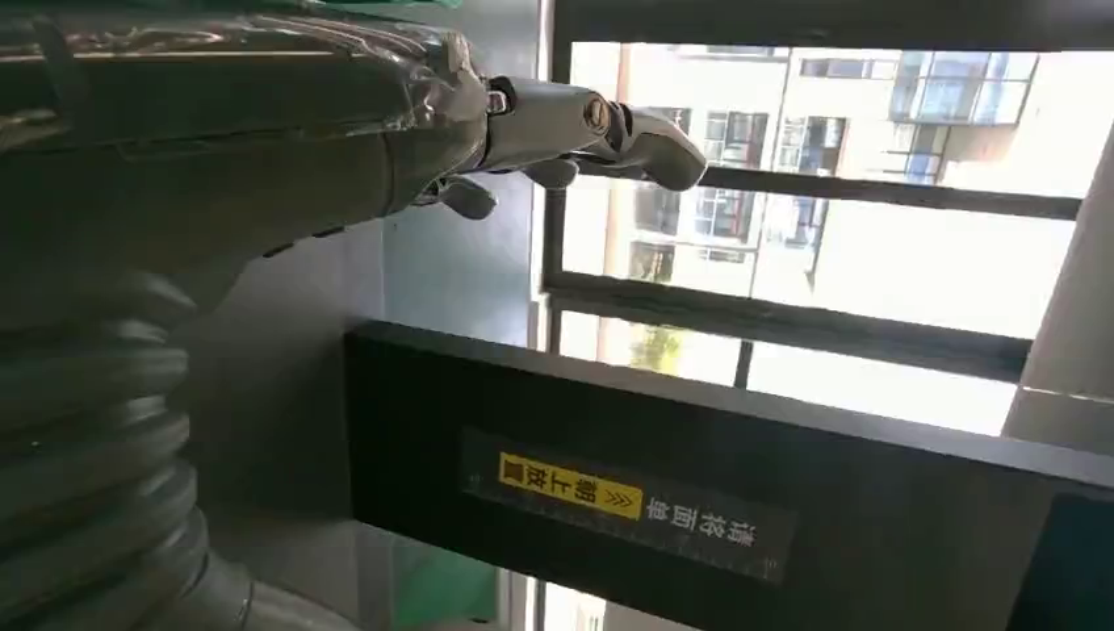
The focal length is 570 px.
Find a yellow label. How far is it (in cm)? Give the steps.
Position in the image: (590, 492)
Opposite edges: (501, 467), (640, 505)
Size in pixels = sqrt((640 - 501)^2 + (505 - 467)^2) = 144 px
Physical size: about 8.7 cm
Depth = focal length * physical size / size in pixels = 570 * 8.7 / 144 = 34.4 cm
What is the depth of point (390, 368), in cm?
36.1
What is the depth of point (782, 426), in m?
0.280
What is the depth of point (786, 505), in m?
0.285
